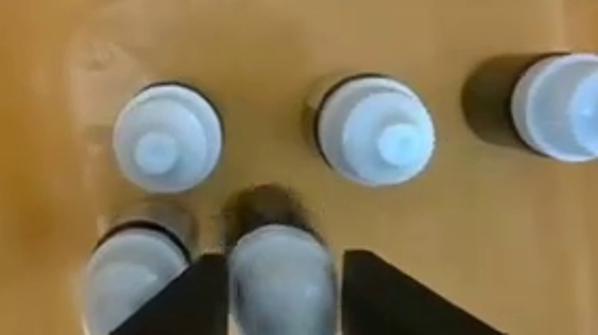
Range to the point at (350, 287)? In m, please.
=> 0.096
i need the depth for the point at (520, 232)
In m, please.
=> 0.153
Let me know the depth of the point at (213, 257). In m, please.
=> 0.099
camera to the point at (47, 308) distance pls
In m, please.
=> 0.133
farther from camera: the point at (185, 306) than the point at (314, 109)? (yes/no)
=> no
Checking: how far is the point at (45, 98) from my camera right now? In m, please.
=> 0.134
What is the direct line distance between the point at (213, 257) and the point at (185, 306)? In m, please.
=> 0.019
